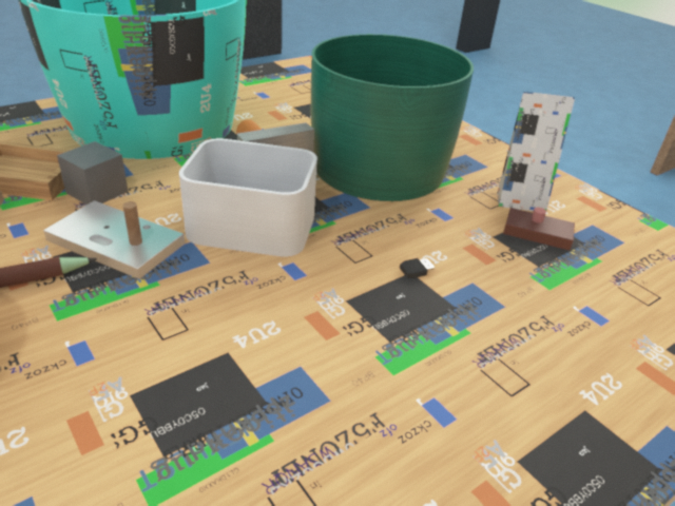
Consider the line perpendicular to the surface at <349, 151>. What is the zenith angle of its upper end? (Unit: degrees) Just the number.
86
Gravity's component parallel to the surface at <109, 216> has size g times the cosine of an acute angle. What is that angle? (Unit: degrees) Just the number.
90
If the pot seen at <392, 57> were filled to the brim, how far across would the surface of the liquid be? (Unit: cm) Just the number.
16.7
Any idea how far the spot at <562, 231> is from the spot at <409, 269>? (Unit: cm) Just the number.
17.7
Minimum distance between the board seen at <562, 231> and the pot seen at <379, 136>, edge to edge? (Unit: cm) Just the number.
8.4
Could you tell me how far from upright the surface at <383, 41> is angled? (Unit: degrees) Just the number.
0
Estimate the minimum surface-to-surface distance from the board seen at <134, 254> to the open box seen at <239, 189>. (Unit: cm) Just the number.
0.5
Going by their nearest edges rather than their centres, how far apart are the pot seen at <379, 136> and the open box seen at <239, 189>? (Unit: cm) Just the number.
4.6
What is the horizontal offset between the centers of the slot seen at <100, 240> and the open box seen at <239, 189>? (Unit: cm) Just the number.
14.2
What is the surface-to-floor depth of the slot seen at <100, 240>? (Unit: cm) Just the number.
0.4
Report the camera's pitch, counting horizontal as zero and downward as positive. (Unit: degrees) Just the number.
36
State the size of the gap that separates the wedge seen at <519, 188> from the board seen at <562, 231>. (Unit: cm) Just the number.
2.0
